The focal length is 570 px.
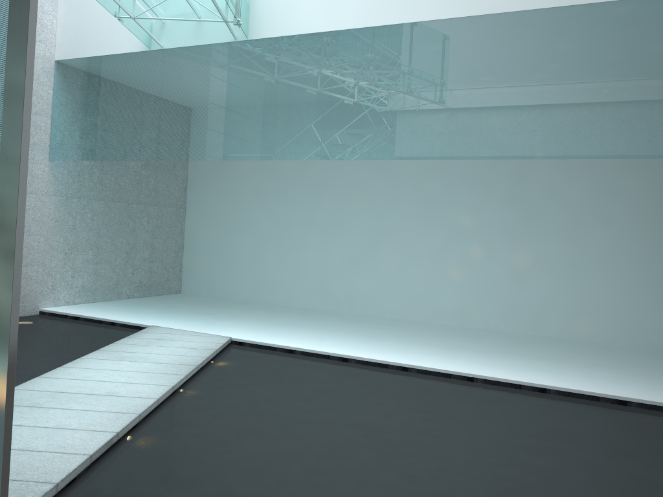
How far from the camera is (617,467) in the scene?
270 cm

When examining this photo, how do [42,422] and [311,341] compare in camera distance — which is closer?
[42,422]

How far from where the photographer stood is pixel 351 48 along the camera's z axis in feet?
15.4

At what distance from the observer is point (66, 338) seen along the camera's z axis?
492 centimetres

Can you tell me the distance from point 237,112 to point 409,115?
1.60 m

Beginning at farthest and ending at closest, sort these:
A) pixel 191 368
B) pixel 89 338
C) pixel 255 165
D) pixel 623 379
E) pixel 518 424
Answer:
pixel 255 165 → pixel 89 338 → pixel 623 379 → pixel 191 368 → pixel 518 424

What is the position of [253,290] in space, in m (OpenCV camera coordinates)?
(-1.04, 0.83, 7.68)

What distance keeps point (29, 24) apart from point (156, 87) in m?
3.91

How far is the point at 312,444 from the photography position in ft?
9.13

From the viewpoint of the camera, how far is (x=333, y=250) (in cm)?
721

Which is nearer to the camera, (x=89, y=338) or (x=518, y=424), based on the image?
(x=518, y=424)

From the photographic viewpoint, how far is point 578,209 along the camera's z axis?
6.05m

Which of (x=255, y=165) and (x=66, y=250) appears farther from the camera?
(x=255, y=165)

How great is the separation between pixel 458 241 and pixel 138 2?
4.11 m

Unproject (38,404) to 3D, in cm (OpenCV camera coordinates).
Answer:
(-151, 91, 297)

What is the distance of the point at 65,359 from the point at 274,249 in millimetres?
3643

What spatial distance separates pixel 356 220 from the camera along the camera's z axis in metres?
7.09

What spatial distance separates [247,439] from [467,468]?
105 centimetres

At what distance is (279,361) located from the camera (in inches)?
177

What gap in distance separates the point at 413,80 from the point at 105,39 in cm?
332

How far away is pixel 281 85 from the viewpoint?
4.95 m

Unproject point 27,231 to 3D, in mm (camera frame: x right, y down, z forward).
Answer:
(-3134, 28, 5916)

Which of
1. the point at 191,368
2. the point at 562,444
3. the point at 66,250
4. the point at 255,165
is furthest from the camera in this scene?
the point at 255,165
